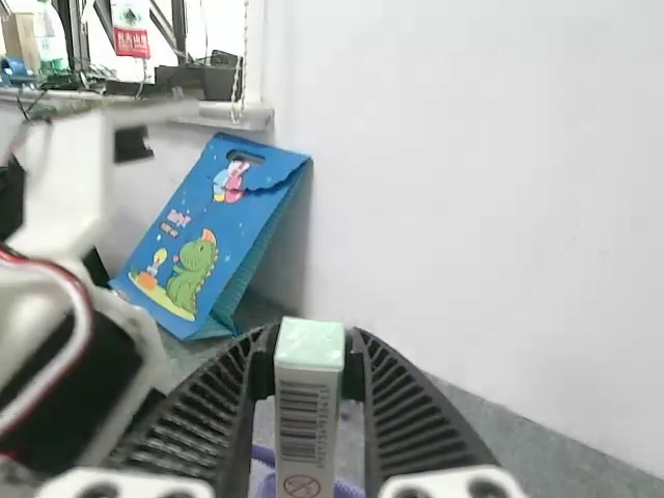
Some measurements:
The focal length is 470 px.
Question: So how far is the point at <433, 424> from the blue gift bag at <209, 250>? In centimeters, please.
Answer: Roughly 52.9 cm in a straight line.

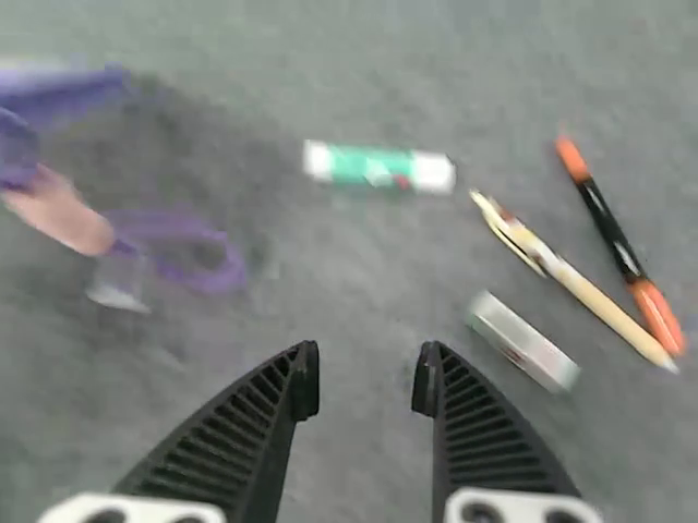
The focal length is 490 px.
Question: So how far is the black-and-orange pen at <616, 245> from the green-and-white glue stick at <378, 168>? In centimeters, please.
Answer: Roughly 14.2 cm in a straight line.

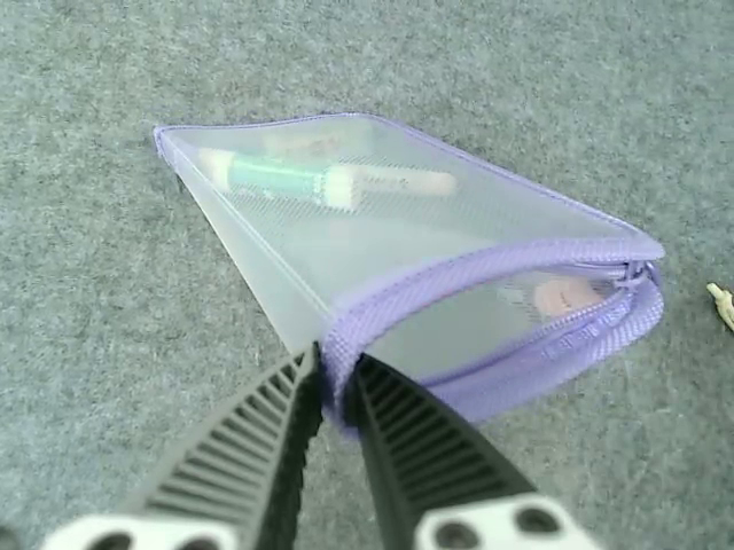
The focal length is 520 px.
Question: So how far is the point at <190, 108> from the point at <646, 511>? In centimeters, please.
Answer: Roughly 36.3 cm in a straight line.

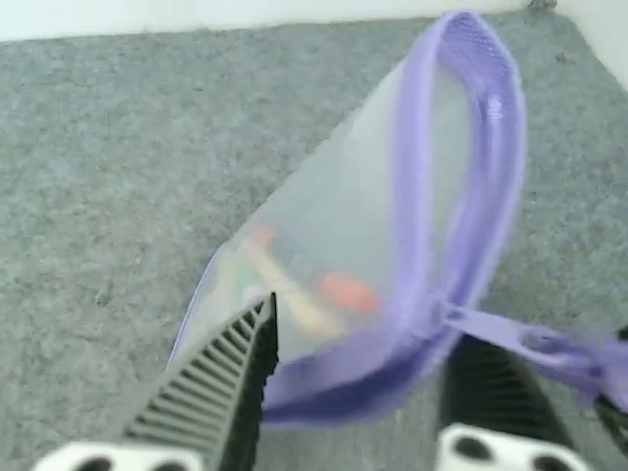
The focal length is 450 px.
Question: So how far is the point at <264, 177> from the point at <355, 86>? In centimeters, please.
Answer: Roughly 15.2 cm in a straight line.

